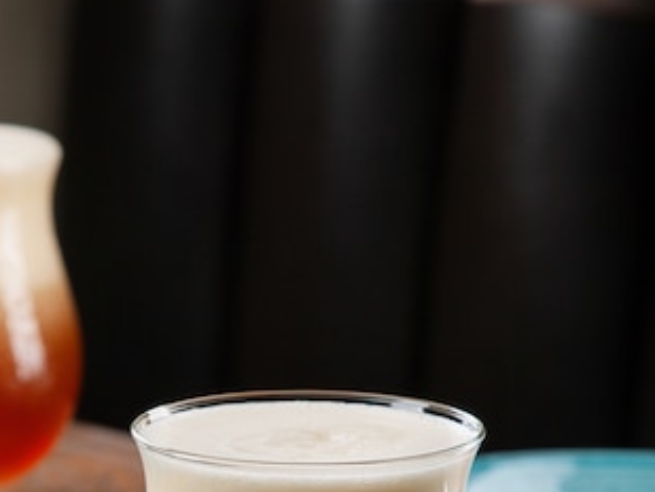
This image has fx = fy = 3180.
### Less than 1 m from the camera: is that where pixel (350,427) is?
yes

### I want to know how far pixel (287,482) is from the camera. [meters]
0.678

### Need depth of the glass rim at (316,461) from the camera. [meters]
0.677

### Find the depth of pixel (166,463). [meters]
0.692

